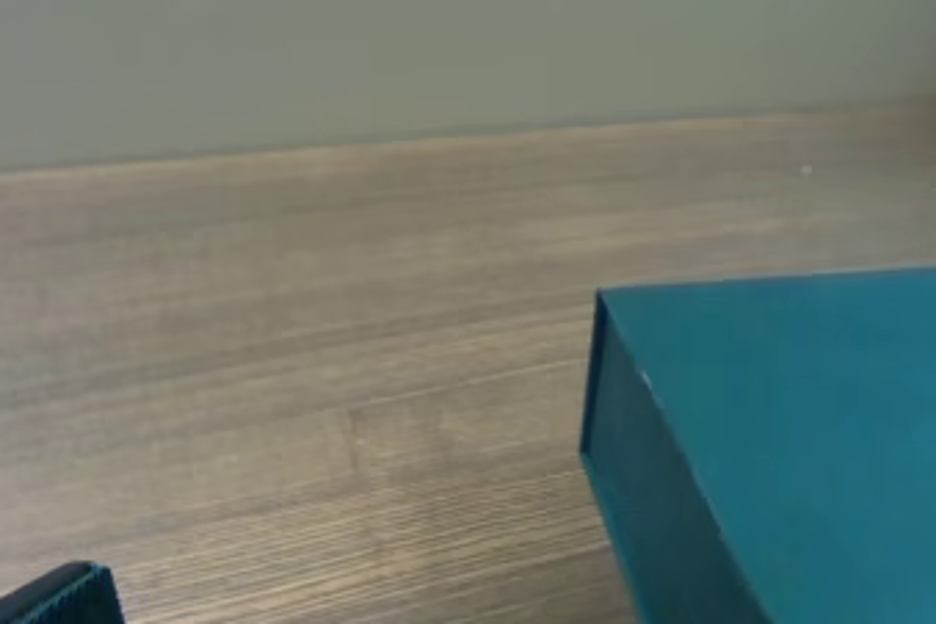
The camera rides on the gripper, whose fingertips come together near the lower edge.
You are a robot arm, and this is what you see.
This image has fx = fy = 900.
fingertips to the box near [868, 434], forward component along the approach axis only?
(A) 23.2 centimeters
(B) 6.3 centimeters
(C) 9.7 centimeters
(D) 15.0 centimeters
D
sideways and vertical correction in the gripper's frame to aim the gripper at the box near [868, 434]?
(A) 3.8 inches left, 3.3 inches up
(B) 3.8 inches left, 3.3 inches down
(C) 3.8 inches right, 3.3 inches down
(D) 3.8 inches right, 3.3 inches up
C
